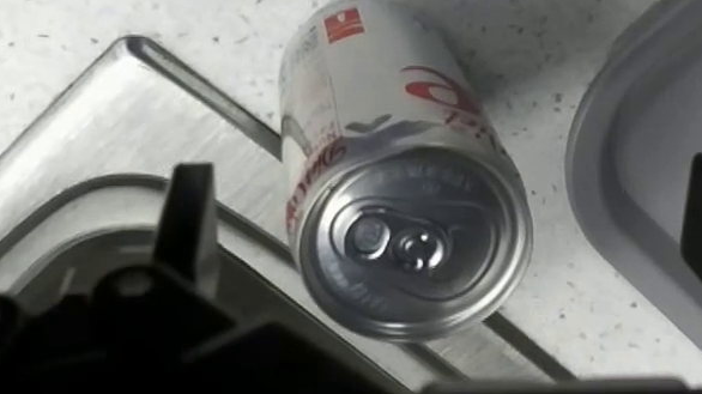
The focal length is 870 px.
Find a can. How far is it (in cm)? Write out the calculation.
Location: (409, 231)
Edges: (285, 214), (490, 126)
Size in pixels = √((490 - 285)² + (214 - 126)²) = 223 px
Actual size ≈ 5.1 cm
Distance = focal length · actual size / size in pixels = 870 · 5.1 / 223 = 19.9 cm
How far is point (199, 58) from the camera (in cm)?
29.0
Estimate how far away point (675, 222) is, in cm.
31.6
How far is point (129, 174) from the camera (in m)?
0.305
